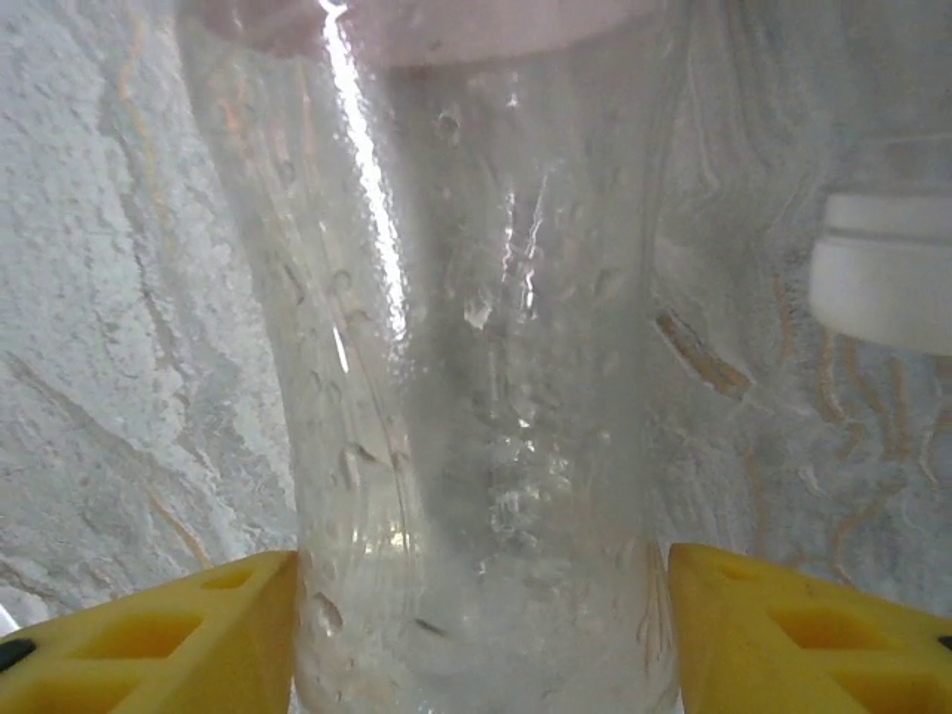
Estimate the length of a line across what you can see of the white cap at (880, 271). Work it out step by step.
True size: about 1.8 cm
Opposite edges: (879, 342), (883, 193)
Size in pixels = sqrt((883 - 879)^2 + (342 - 193)^2) = 149 px
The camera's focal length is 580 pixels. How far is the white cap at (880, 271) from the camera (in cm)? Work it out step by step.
Depth = focal length * true size / size in pixels = 580 * 1.8 / 149 = 7.0 cm
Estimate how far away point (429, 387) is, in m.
0.106
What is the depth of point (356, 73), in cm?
10.3
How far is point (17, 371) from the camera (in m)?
0.137
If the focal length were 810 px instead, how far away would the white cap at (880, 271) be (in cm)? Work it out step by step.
Depth = focal length * true size / size in pixels = 810 * 1.8 / 149 = 9.8 cm
